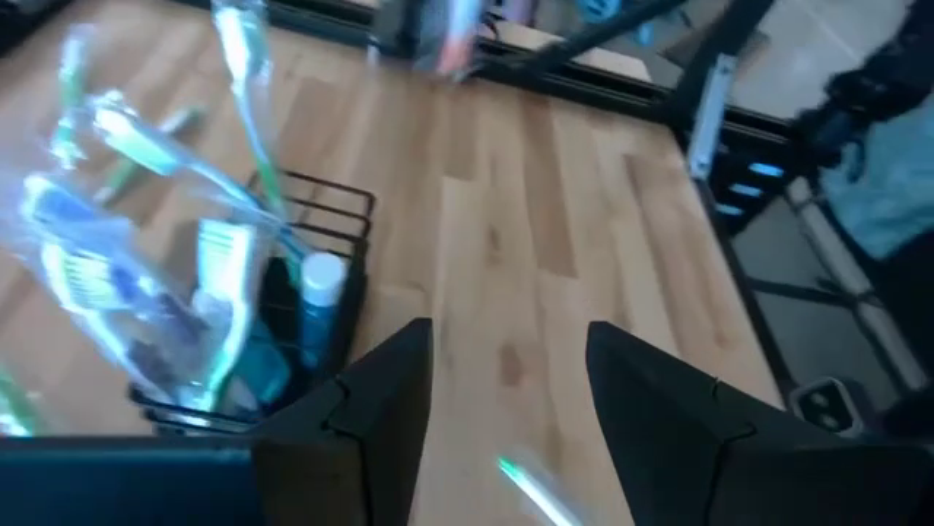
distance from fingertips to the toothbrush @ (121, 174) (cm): 40.3
